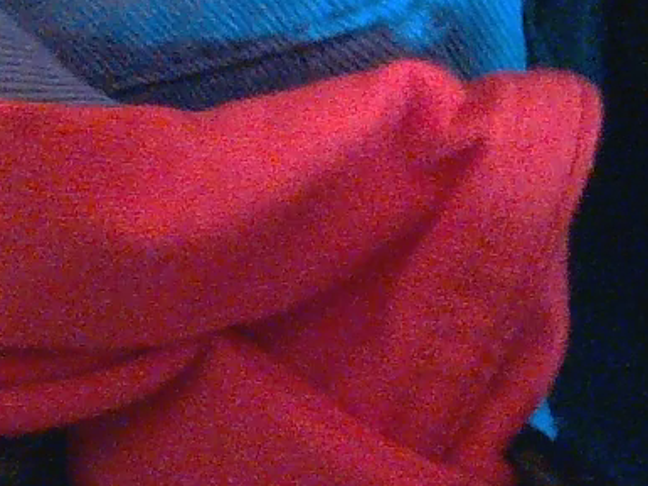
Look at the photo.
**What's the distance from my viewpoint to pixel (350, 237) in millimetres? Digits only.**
80

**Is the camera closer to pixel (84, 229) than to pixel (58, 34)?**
yes

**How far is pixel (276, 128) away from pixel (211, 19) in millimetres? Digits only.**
28

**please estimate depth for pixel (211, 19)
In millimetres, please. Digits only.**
92

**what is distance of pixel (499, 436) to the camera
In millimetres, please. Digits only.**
84

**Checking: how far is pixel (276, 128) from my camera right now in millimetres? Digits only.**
74

